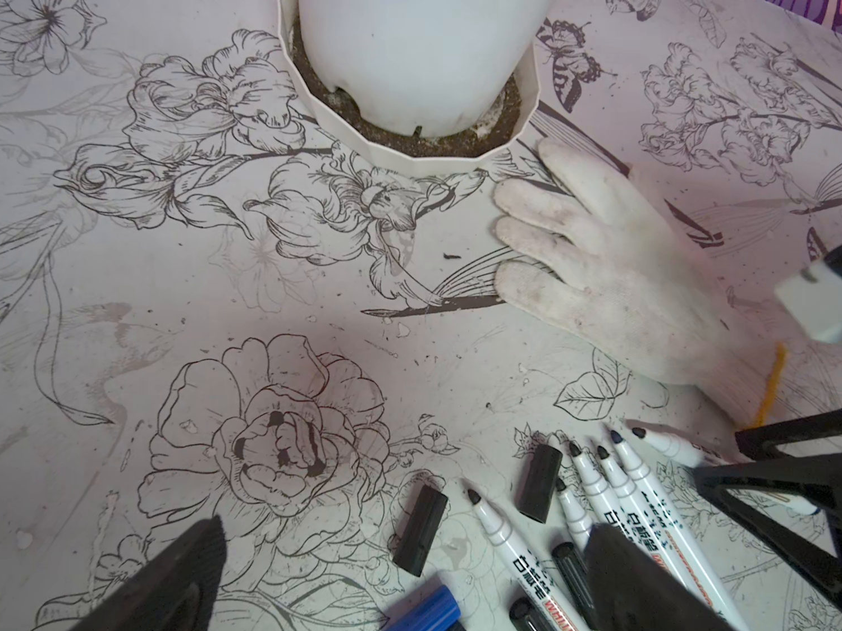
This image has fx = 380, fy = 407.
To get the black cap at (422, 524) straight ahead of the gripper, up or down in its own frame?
down
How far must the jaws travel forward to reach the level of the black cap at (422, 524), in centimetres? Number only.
5.3
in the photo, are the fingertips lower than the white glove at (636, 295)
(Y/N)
Y.
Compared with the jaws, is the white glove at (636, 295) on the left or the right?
right
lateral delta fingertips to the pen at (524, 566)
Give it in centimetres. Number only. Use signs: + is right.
5.5
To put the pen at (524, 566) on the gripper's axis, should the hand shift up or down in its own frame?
down
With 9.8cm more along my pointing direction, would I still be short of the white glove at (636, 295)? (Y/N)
Y.
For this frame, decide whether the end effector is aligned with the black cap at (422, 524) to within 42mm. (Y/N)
N.
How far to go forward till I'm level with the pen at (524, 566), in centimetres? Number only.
4.8
